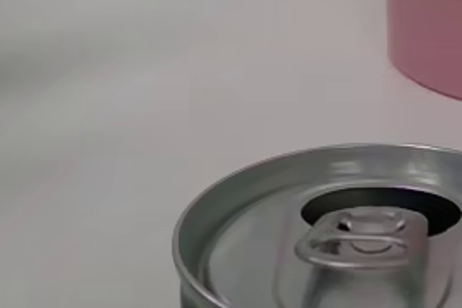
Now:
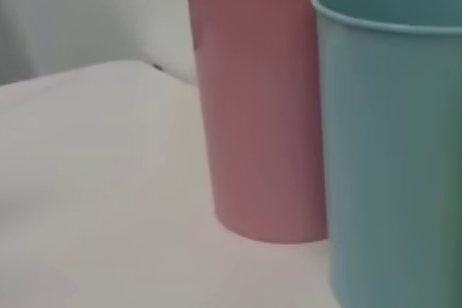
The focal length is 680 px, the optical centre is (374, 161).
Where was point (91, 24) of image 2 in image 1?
out of view
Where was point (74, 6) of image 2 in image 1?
out of view
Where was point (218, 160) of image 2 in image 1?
out of view
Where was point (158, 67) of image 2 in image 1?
out of view
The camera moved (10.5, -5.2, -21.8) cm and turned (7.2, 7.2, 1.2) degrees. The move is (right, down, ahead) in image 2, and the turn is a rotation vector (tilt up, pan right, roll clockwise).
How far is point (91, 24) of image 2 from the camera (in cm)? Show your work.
Match in image 1: out of view, so can't triangulate
Depth by eye: about 112.0 cm
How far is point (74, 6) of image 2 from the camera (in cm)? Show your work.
Match in image 1: out of view, so can't triangulate
Depth by eye: about 115.0 cm
